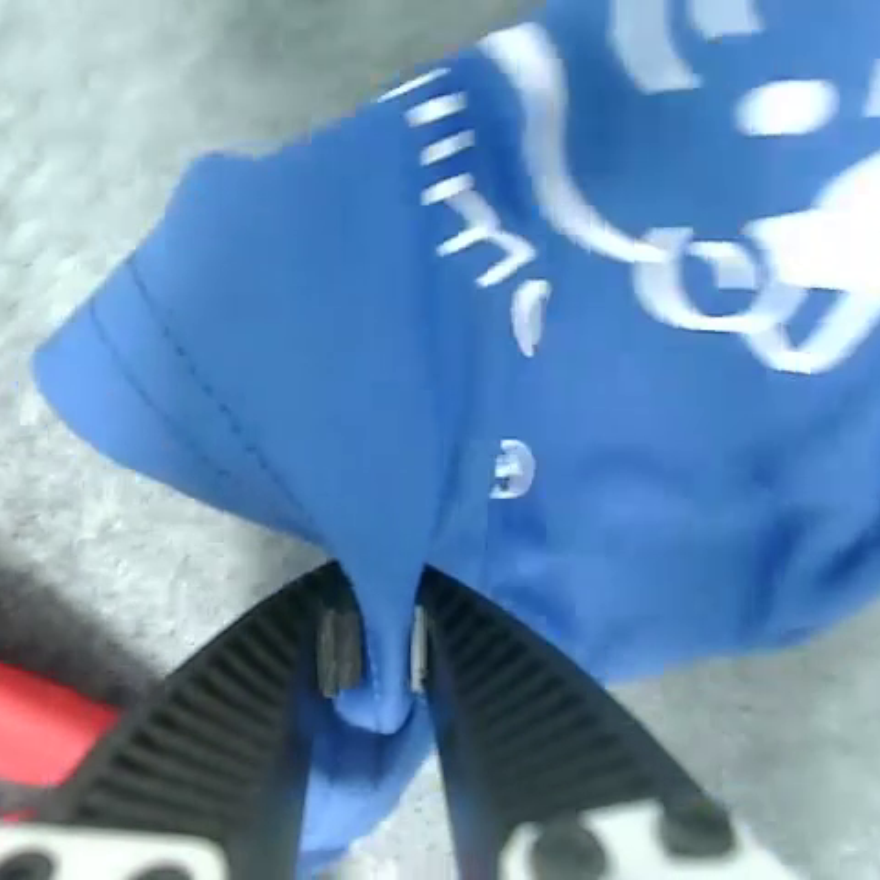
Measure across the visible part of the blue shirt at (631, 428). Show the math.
Real size ≈ 14.1 cm
Edge pixels: (462, 52), (732, 650)
Apparent size = √((732 - 462)² + (650 - 52)²) = 656 px
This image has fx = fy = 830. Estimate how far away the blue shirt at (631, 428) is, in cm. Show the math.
Distance = focal length × real size / apparent size = 830 × 14.1 / 656 = 17.8 cm
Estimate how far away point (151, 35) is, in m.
0.15
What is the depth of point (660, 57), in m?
0.14
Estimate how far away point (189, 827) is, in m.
0.08
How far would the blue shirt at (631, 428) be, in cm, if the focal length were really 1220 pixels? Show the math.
Distance = focal length × real size / apparent size = 1220 × 14.1 / 656 = 26.2 cm
